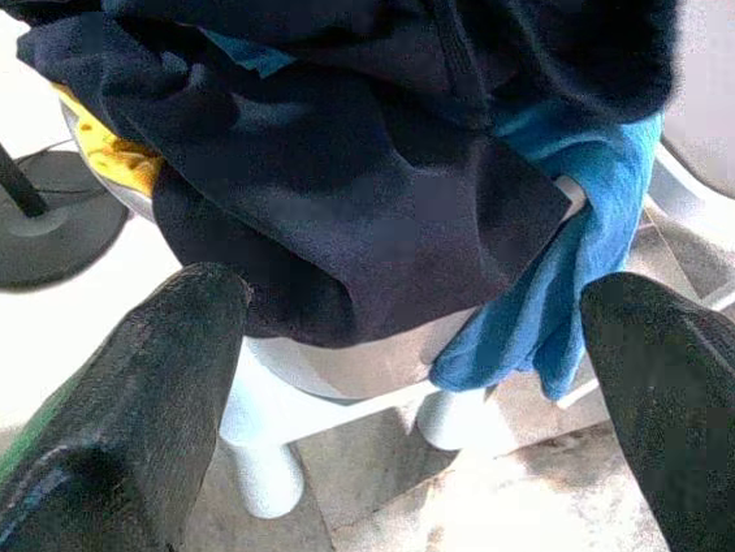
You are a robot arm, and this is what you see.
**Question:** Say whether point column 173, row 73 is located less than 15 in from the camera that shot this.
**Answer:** yes

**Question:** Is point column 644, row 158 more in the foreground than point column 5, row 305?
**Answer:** yes

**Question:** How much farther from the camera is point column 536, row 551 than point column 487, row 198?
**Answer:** 18.7 in

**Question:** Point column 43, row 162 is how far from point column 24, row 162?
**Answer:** 1.4 in

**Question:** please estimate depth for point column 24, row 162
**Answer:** 37.7 in

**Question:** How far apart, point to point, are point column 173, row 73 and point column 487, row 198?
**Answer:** 4.5 in

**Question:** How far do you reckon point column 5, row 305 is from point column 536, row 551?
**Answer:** 33.8 in

